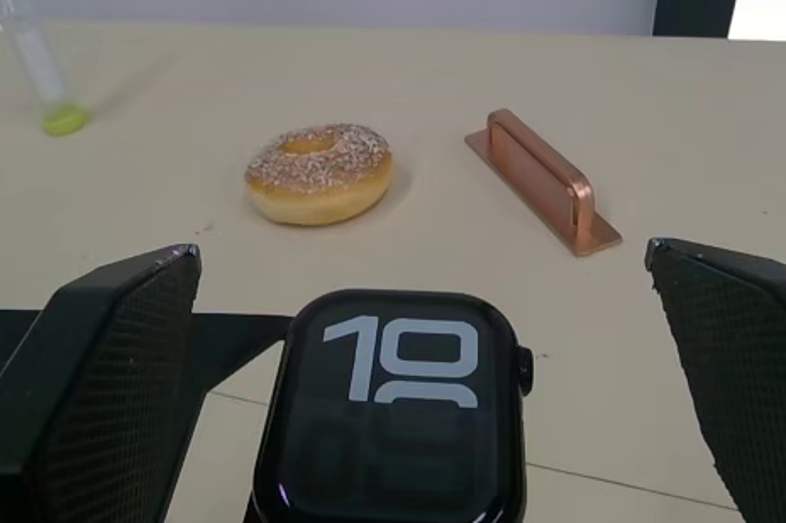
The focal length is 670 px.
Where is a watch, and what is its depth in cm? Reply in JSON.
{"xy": [392, 427], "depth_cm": 8.6}
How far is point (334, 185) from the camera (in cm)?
39.0
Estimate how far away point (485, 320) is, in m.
0.10
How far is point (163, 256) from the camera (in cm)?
9.4
